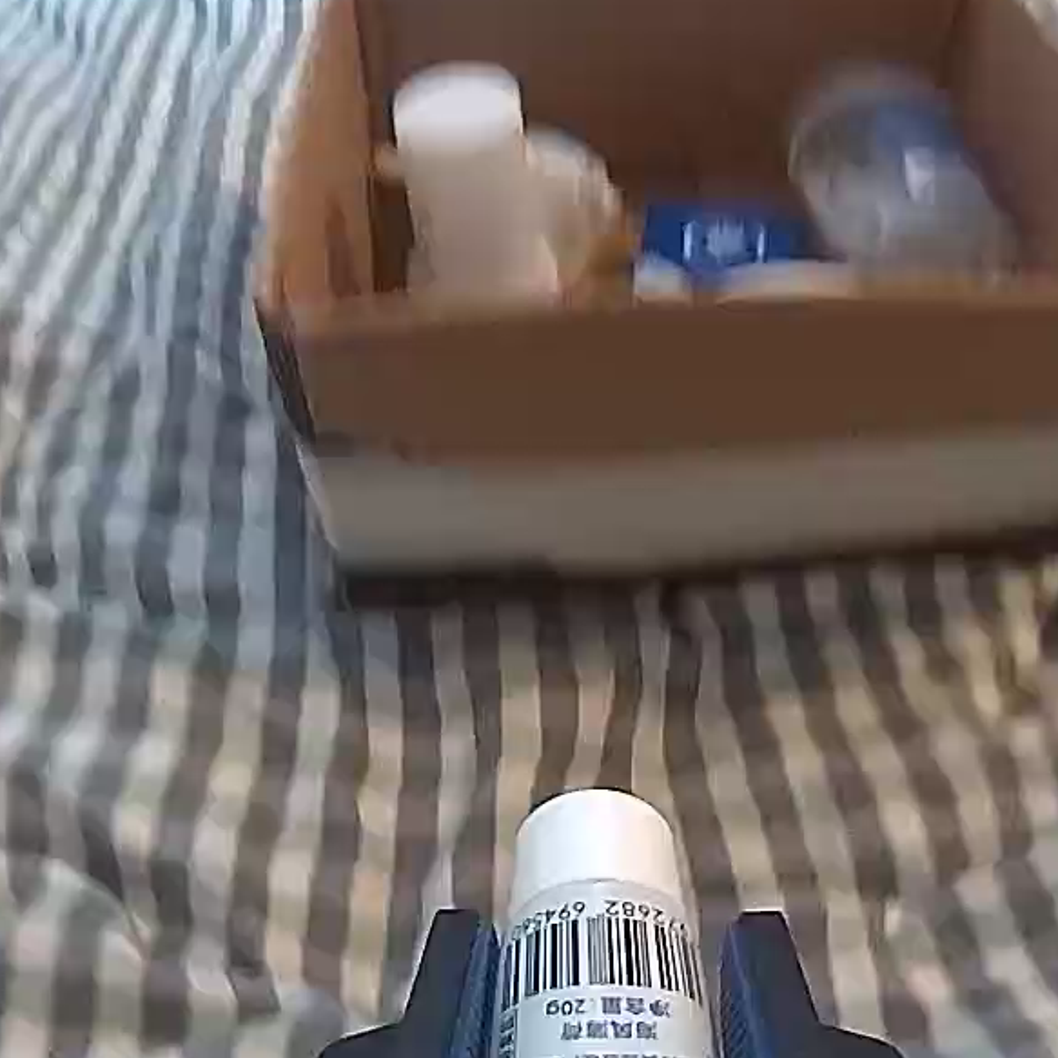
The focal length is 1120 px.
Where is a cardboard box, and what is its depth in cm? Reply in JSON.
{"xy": [588, 432], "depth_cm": 23.6}
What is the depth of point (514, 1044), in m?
0.102
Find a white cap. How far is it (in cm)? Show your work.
Location: (588, 833)
Opposite edges: (514, 853), (677, 847)
Span in pixels = √((677 - 514)² + (853 - 847)²) = 163 px
True span ≈ 1.8 cm
Depth = focal length × true span / span in pixels = 1120 × 1.8 / 163 = 12.4 cm
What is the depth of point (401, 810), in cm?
25.2
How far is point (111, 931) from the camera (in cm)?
19.9
